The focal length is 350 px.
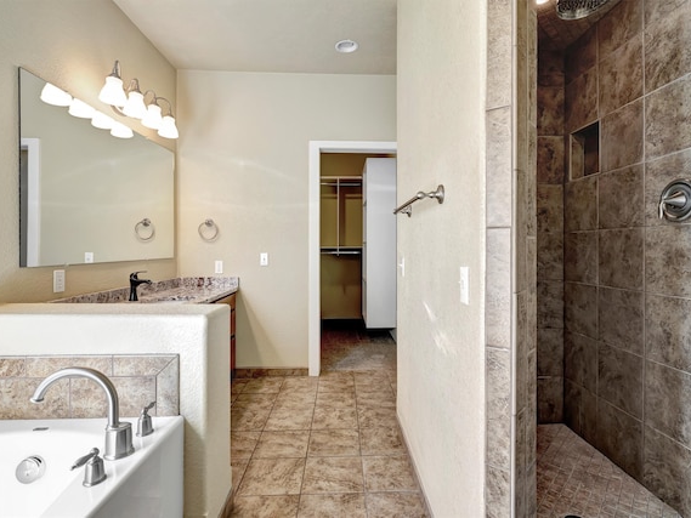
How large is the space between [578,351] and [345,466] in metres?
1.50

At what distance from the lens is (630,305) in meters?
1.72

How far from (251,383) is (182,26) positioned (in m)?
2.84

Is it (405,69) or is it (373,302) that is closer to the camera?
(405,69)

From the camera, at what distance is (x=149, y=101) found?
2772mm

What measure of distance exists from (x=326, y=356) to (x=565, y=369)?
2.36 metres

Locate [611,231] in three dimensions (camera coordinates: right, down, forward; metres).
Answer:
(1.40, -0.15, 1.83)

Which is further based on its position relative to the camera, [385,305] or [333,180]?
[333,180]

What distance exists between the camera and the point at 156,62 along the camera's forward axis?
2.88 meters

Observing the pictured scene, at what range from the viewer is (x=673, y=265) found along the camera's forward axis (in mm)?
1495

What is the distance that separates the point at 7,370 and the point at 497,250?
5.58 ft

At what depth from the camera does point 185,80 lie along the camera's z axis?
10.6 feet

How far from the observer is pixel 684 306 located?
4.72 ft

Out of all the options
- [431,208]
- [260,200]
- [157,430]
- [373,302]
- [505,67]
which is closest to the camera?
[505,67]

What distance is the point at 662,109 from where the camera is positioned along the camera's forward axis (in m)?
1.53

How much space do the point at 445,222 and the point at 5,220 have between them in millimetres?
1913

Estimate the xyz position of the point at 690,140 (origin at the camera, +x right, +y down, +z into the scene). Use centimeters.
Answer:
(140, -48, 141)

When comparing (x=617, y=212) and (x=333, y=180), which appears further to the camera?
(x=333, y=180)

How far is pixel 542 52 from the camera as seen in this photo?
7.08 feet

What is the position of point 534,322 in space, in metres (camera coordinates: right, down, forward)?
(0.52, 0.17, 0.97)

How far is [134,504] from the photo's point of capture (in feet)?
3.35

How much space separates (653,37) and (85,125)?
9.81ft

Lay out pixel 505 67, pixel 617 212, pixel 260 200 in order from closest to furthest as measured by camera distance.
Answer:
pixel 505 67 < pixel 617 212 < pixel 260 200
